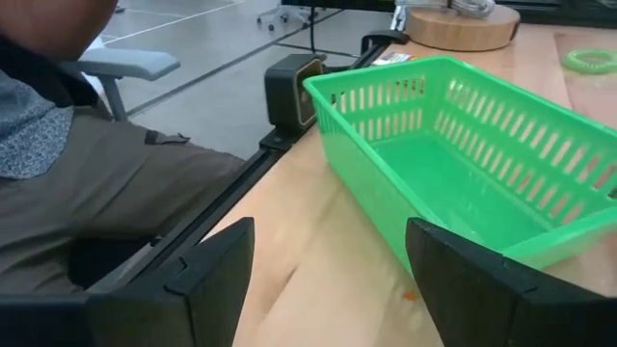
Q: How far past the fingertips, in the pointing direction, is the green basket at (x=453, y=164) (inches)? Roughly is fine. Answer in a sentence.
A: Along the gripper's pointing direction, the green basket at (x=453, y=164) lies ahead of the fingertips by 4 in.
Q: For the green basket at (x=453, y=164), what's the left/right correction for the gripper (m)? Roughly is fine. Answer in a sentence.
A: The off-center distance of the green basket at (x=453, y=164) from the gripper centerline is 0.09 m right.
